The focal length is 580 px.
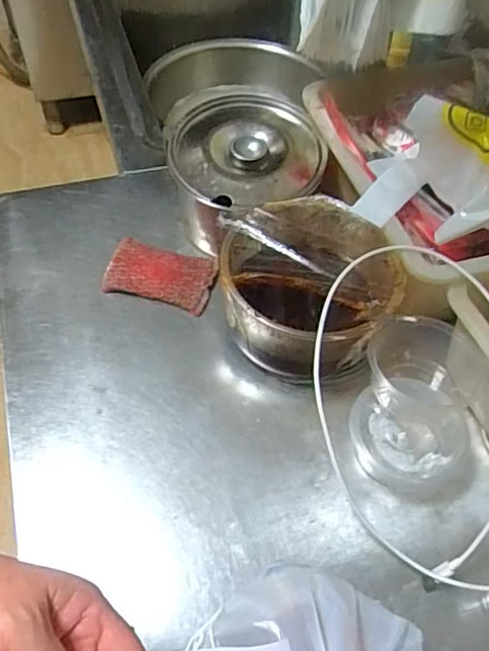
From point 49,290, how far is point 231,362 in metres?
0.224

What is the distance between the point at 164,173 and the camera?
0.758 metres

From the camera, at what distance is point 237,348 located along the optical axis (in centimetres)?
60.4

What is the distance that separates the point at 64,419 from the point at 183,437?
0.117 m

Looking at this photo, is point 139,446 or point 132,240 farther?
point 132,240

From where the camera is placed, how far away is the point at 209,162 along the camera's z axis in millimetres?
648

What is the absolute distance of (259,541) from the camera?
49.1 centimetres

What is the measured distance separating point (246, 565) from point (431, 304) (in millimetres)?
287

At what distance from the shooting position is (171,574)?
474 mm

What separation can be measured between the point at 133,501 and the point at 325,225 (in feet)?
1.087

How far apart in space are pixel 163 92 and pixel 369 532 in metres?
0.921

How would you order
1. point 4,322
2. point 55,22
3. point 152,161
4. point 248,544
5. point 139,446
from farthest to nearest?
point 55,22 → point 152,161 → point 4,322 → point 139,446 → point 248,544

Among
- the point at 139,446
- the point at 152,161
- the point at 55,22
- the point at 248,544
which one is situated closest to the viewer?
the point at 248,544

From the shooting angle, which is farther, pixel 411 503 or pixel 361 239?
pixel 361 239

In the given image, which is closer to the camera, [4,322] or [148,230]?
[4,322]

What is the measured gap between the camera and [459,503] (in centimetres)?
52.6

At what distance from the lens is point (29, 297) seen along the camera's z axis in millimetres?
639

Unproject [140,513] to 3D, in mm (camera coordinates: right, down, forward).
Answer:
(-91, 165, 504)

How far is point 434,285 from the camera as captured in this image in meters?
0.531

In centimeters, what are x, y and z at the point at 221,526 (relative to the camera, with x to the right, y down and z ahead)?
(-2.0, 17.5, 49.8)

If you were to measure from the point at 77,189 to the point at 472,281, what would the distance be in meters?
0.493

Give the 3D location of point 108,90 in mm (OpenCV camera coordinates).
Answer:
(-211, -366, 904)

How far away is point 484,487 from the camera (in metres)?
0.535
